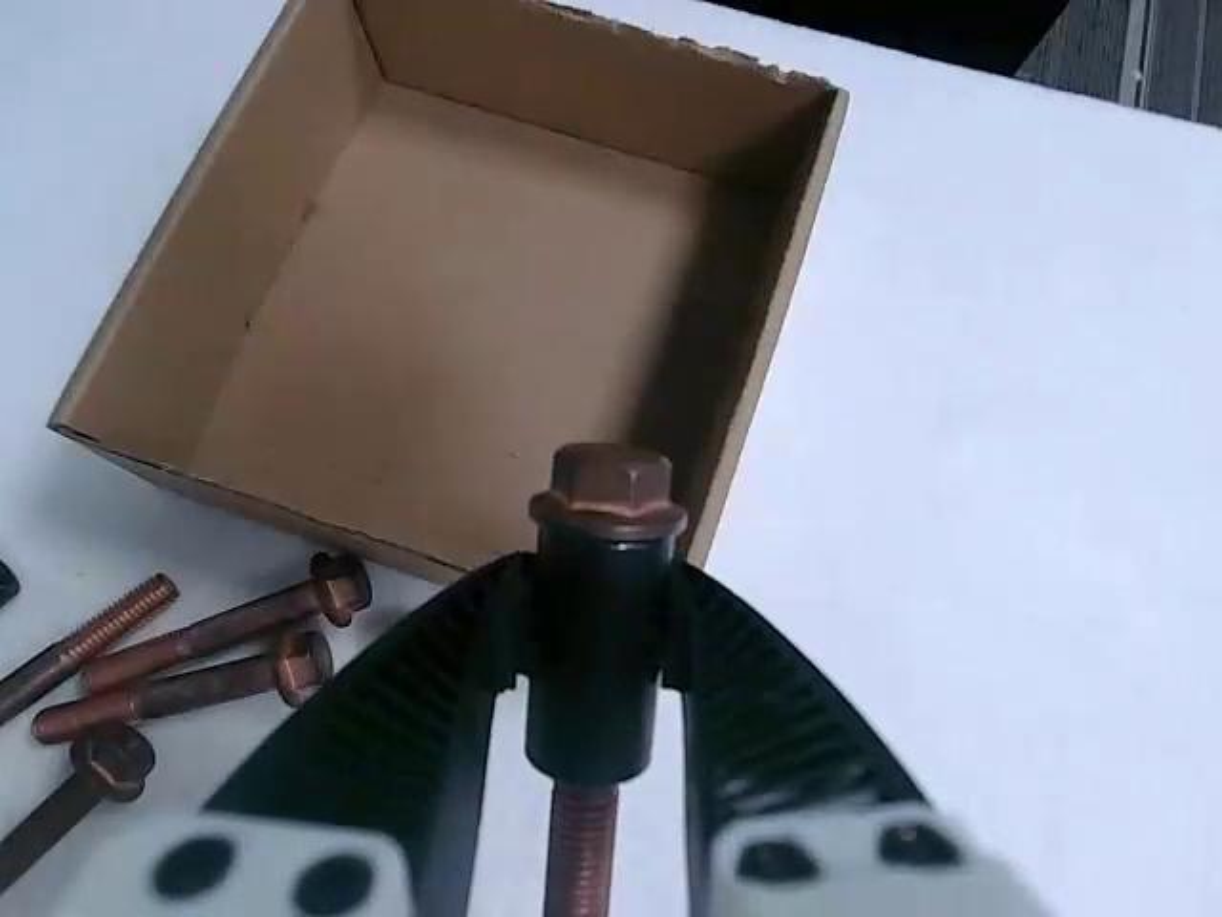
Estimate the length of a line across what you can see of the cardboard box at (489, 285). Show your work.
Physical span ≈ 15.4 cm
Edges: (181, 185), (763, 374)
Apparent span = √((763 − 181)² + (374 − 185)²) = 612 px
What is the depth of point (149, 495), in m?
0.247
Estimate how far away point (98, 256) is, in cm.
27.3
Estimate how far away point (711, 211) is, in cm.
28.0
